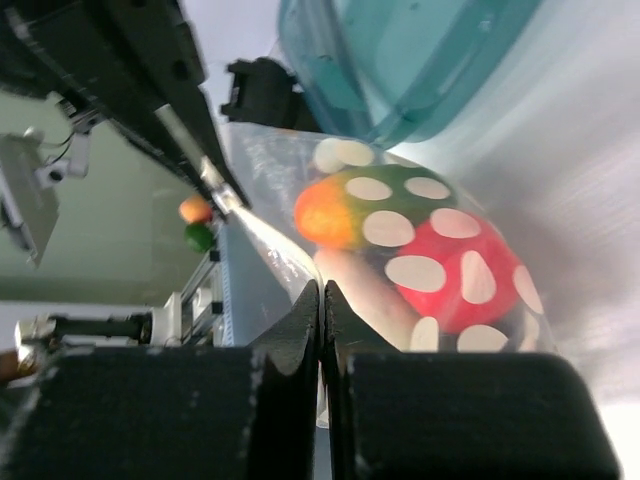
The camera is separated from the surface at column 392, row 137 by 322 millimetres.
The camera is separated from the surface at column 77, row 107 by 202 millimetres.
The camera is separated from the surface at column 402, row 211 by 223 millimetres.
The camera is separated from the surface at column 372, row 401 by 32 millimetres.
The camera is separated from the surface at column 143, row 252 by 1882 millimetres.
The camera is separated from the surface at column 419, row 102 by 294 millimetres.
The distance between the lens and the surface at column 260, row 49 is 770 millimetres.
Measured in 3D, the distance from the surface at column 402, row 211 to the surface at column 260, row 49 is 679 millimetres.
